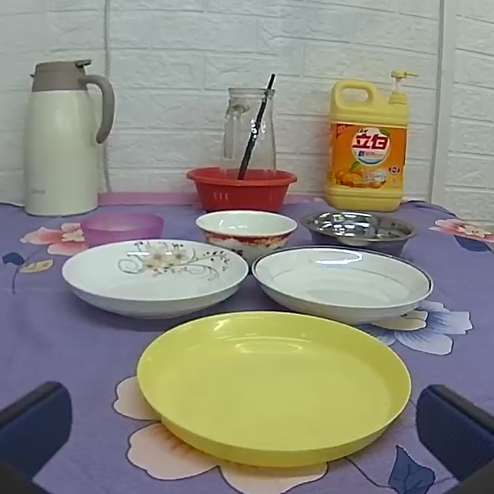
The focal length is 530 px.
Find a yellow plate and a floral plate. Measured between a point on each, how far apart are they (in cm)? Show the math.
Yellow plate: at (254, 388), depth ~ 34.9 cm
Floral plate: at (152, 279), depth ~ 53.5 cm
Offset in the image plane ~ 12.3 cm
Depth offset = 53.5 - 34.9 = 18.6 cm
Total distance = sqrt(offset in the image plane**2 + depth offset**2) = sqrt(12.3**2 + 18.6**2) = 22.3 cm
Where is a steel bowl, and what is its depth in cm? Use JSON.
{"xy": [397, 234], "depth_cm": 63.3}
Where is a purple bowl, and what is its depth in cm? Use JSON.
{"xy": [144, 224], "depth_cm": 60.8}
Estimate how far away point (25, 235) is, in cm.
68.0
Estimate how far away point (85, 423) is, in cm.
30.1
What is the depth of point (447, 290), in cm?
54.6
